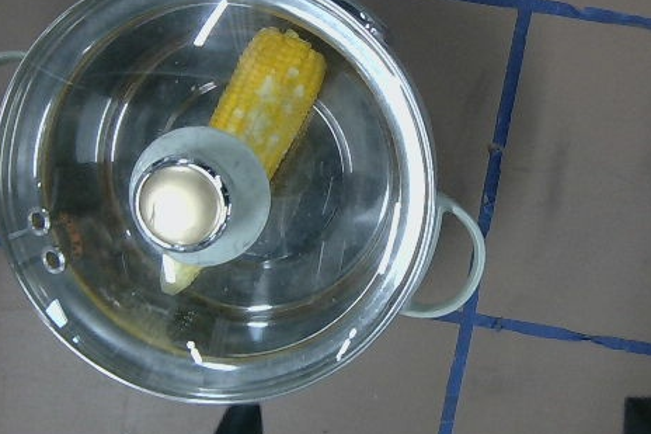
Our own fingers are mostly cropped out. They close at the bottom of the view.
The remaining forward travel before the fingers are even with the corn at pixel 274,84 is 9.3 inches.
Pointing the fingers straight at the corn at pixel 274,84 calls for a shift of 3.2 inches to the left and 3.6 inches up.
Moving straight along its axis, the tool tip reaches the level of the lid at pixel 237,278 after 11.1 inches.
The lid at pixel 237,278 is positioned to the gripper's left.
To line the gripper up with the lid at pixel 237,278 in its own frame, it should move 4.6 inches to the left and 1.5 inches down.
